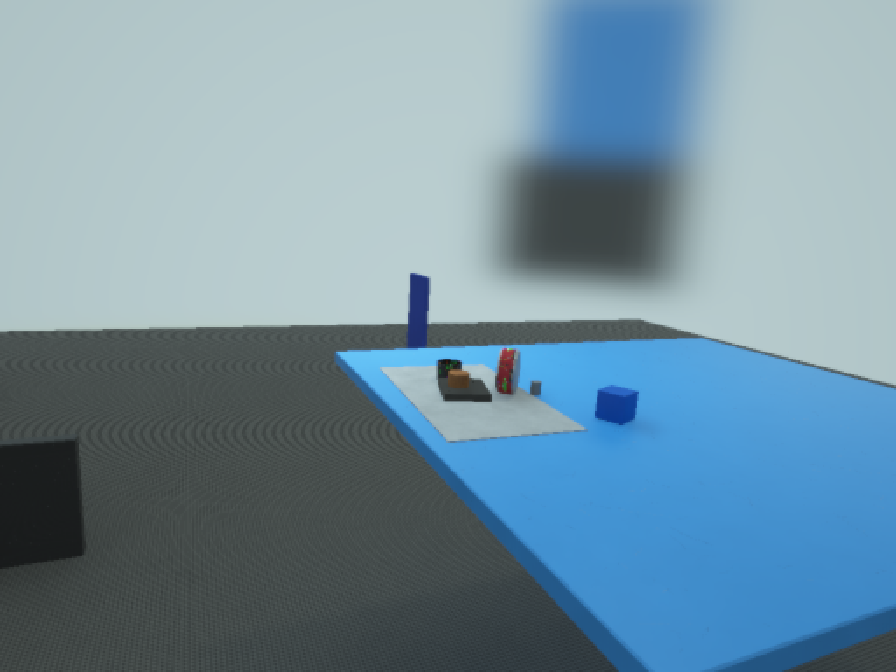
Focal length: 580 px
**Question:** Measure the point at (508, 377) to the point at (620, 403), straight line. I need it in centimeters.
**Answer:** around 20.0 cm

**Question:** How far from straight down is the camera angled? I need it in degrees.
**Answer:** around 79 degrees

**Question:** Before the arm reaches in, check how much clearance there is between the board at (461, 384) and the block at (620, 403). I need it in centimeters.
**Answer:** around 17.9 cm

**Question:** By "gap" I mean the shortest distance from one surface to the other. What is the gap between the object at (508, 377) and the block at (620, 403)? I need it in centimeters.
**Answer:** around 14.8 cm

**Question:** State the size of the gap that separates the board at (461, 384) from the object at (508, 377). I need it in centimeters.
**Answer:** around 1.5 cm

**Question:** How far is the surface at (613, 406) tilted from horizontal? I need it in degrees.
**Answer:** around 90 degrees

